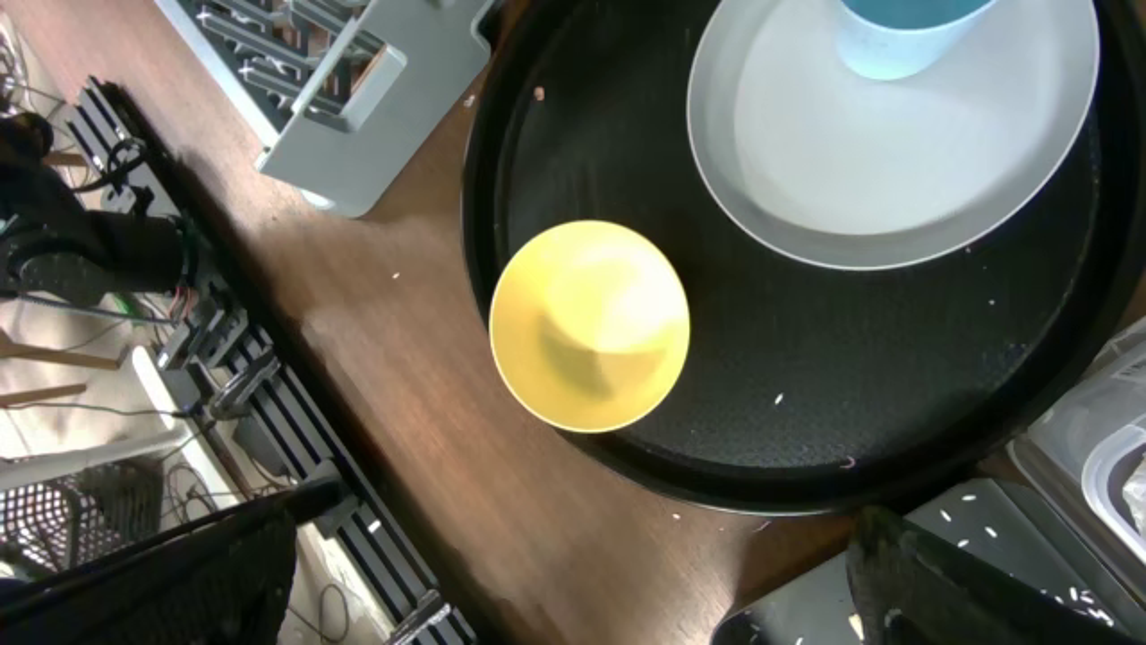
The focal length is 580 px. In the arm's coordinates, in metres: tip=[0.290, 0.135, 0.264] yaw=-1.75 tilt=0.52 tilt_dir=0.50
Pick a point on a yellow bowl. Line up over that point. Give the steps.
Yellow bowl: at (591, 303)
Spot straight below the gripper: (722, 368)
Gap right in the picture ≈ -0.081 m
Gap up in the picture ≈ 0.038 m
Picture right, in the arm's axes = (cos(yaw), sin(yaw)) = (cos(-1.75), sin(-1.75)) = (-0.178, -0.984)
Picture up, in the arm's axes = (-sin(yaw), cos(yaw)) = (0.984, -0.178)
Move = gap right × picture right + gap up × picture up = -0.081 × (-0.178, -0.984) + 0.038 × (0.984, -0.178) = (0.052, 0.073) m
Goal = tip + move = (0.290, 0.135) + (0.052, 0.073) = (0.342, 0.208) m
Length of the move = √(0.052² + 0.073²) = 0.090 m
Lined up to begin with (within 0.02 m)? 0.090 ≥ 0.02, so no
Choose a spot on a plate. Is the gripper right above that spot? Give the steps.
Plate: at (865, 171)
Spot straight below the gripper: (722, 368)
Gap right in the picture ≈ 0.075 m
Gap up in the picture ≈ 0.112 m
Picture right, in the arm's axes = (cos(yaw), sin(yaw)) = (cos(-1.75), sin(-1.75)) = (-0.178, -0.984)
Picture up, in the arm's axes = (-sin(yaw), cos(yaw)) = (0.984, -0.178)
Move = gap right × picture right + gap up × picture up = 0.075 × (-0.178, -0.984) + 0.112 × (0.984, -0.178) = (0.097, -0.094) m
Goal = tip + move = (0.290, 0.135) + (0.097, -0.094) = (0.387, 0.041) m
Length of the move = √(0.097² + (-0.094)²) = 0.135 m
Lined up (within 0.02 m)? 0.135 ≥ 0.02, so no
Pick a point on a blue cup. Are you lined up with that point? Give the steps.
Blue cup: at (897, 34)
Spot straight below the gripper: (722, 368)
Gap right in the picture ≈ 0.076 m
Gap up in the picture ≈ 0.150 m
Picture right, in the arm's axes = (cos(yaw), sin(yaw)) = (cos(-1.75), sin(-1.75)) = (-0.178, -0.984)
Picture up, in the arm's axes = (-sin(yaw), cos(yaw)) = (0.984, -0.178)
Move = gap right × picture right + gap up × picture up = 0.076 × (-0.178, -0.984) + 0.150 × (0.984, -0.178) = (0.134, -0.101) m
Goal = tip + move = (0.290, 0.135) + (0.134, -0.101) = (0.424, 0.034) m
Length of the move = √(0.134² + (-0.101)²) = 0.168 m
Lined up (within 0.02 m)? 0.168 ≥ 0.02, so no
